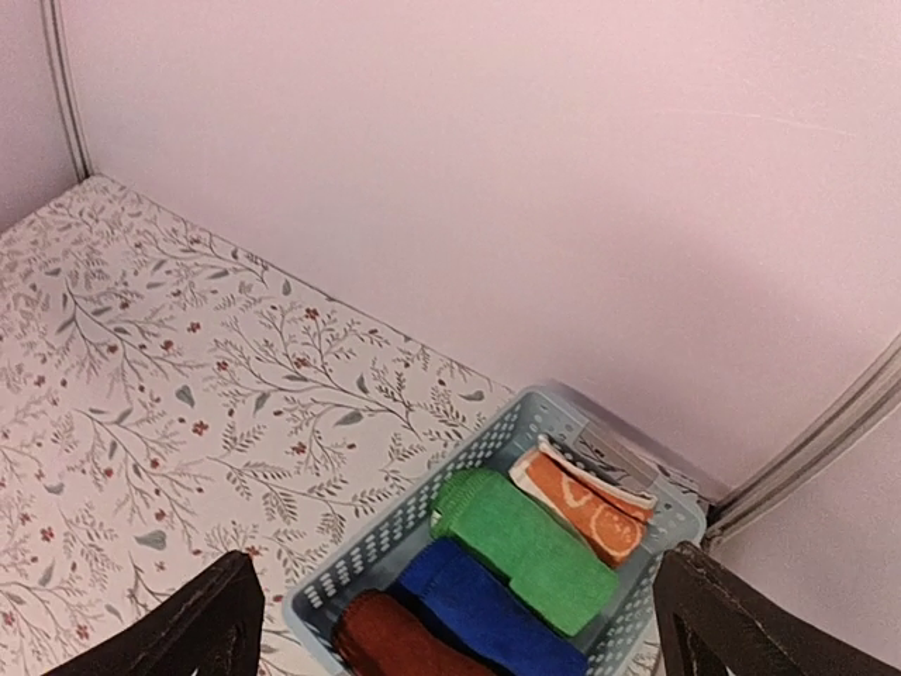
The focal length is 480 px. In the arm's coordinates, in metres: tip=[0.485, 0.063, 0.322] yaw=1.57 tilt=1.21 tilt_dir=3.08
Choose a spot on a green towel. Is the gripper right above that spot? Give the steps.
Green towel: pixel (552, 569)
Where the gripper would land: (405, 665)
Error right in the image ≈ 0.112 m
Error up in the image ≈ 0.074 m
Image right, in the arm's axes = (cos(yaw), sin(yaw)) = (cos(1.57), sin(1.57)) = (0.001, 1.000)
Image up, in the arm's axes = (-sin(yaw), cos(yaw)) = (-1.000, 0.001)
Move = error right × image right + error up × image up = 0.112 × (0.001, 1.000) + 0.074 × (-1.000, 0.001) = (-0.074, 0.112) m
Target = tip + move = (0.485, 0.063) + (-0.074, 0.112) = (0.411, 0.175) m
Distance to move = √((-0.074)² + 0.112²) = 0.134 m
Lined up (within 0.02 m)? 0.134 ≥ 0.02, so no
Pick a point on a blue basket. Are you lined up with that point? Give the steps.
Blue basket: pixel (368, 562)
Where the gripper would land: (405, 665)
Error right in the image ≈ -0.030 m
Error up in the image ≈ 0.086 m
Image right, in the arm's axes = (cos(yaw), sin(yaw)) = (cos(1.57), sin(1.57)) = (0.001, 1.000)
Image up, in the arm's axes = (-sin(yaw), cos(yaw)) = (-1.000, 0.001)
Move = error right × image right + error up × image up = -0.030 × (0.001, 1.000) + 0.086 × (-1.000, 0.001) = (-0.086, -0.030) m
Target = tip + move = (0.485, 0.063) + (-0.086, -0.030) = (0.399, 0.033) m
Distance to move = √((-0.086)² + (-0.030)²) = 0.091 m
Lined up (within 0.02 m)? 0.091 ≥ 0.02, so no
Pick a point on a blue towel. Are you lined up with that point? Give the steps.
Blue towel: pixel (458, 599)
Where the gripper would land: (405, 665)
Error right in the image ≈ 0.038 m
Error up in the image ≈ 0.052 m
Image right, in the arm's axes = (cos(yaw), sin(yaw)) = (cos(1.57), sin(1.57)) = (0.001, 1.000)
Image up, in the arm's axes = (-sin(yaw), cos(yaw)) = (-1.000, 0.001)
Move = error right × image right + error up × image up = 0.038 × (0.001, 1.000) + 0.052 × (-1.000, 0.001) = (-0.052, 0.038) m
Target = tip + move = (0.485, 0.063) + (-0.052, 0.038) = (0.433, 0.101) m
Distance to move = √((-0.052)² + 0.038²) = 0.064 m
Lined up (within 0.02 m)? 0.064 ≥ 0.02, so no
